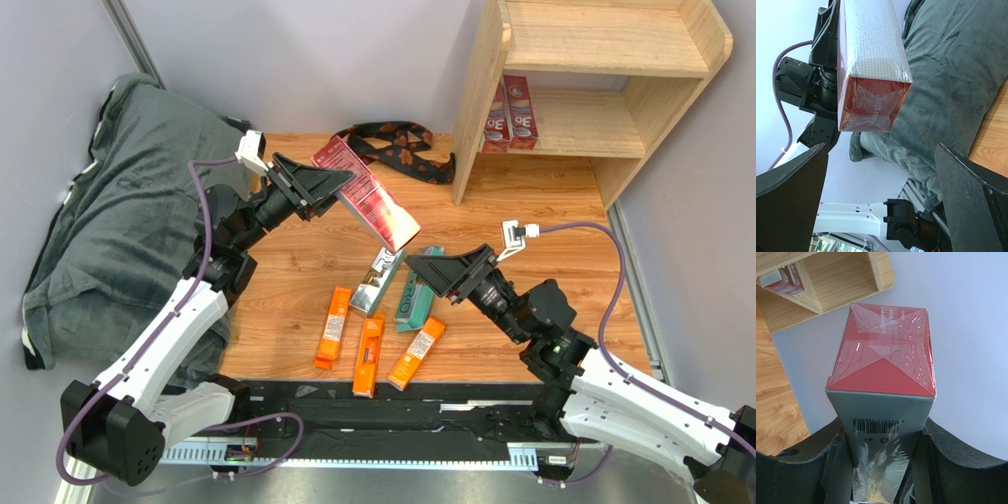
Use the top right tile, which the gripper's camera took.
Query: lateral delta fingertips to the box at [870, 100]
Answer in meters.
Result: Close to 0.006 metres to the left.
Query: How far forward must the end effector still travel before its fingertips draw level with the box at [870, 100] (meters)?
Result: 0.018 metres along the approach axis.
